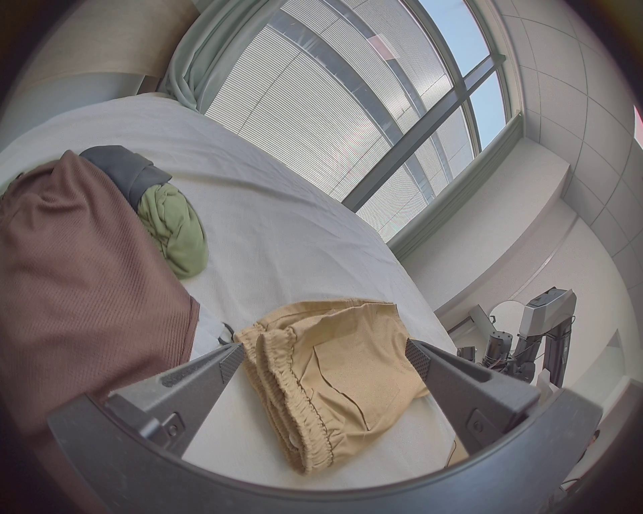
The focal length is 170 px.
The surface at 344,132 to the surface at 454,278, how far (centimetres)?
I get 186.6 cm.
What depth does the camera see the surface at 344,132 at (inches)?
I'd estimate 42.5 in.
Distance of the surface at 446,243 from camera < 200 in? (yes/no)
Yes
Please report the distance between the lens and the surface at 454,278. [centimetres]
Approximately 166.7 cm.
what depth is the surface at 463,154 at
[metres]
Its depth is about 1.371 m.
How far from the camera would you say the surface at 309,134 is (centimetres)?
That's 101.9 cm.
